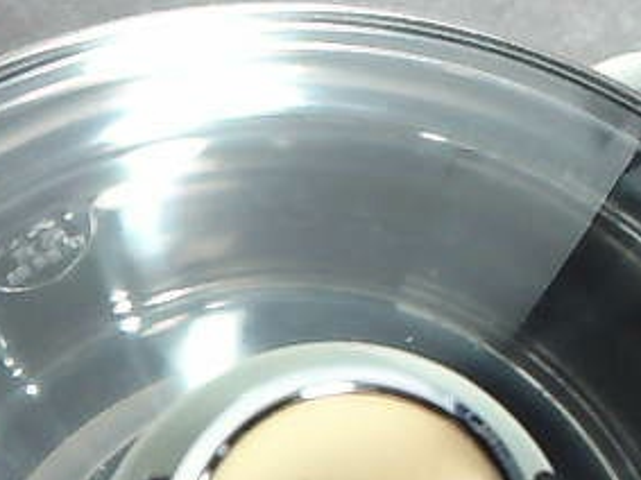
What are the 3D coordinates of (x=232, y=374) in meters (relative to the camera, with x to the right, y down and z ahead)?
(-0.013, 0.020, 0.150)

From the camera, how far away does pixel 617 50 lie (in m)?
0.39

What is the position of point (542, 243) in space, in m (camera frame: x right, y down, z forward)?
(0.050, 0.001, 0.229)

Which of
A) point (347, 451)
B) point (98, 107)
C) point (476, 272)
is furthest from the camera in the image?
point (476, 272)

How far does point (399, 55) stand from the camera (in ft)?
0.71

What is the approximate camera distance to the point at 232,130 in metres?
0.22

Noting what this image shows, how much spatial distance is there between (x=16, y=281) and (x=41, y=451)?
0.04 m

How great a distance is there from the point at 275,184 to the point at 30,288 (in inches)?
2.24

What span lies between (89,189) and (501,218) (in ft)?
0.29

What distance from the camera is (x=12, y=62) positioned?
0.681ft

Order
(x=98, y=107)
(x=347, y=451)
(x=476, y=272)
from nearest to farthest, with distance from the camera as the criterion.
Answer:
(x=347, y=451) < (x=98, y=107) < (x=476, y=272)

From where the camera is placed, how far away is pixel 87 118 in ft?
0.69

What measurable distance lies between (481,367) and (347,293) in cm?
3.9

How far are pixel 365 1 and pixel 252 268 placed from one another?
0.19m

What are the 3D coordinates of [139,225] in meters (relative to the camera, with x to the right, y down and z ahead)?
(-0.039, -0.003, 0.226)

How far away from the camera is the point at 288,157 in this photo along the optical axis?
0.23 m

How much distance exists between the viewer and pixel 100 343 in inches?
9.22

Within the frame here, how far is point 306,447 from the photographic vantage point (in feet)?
0.39

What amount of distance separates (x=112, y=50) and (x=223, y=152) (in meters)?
0.03

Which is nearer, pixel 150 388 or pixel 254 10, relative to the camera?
pixel 254 10

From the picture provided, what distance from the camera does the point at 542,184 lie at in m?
0.22

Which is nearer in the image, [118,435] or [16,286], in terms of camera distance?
[16,286]

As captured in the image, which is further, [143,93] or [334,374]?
[143,93]
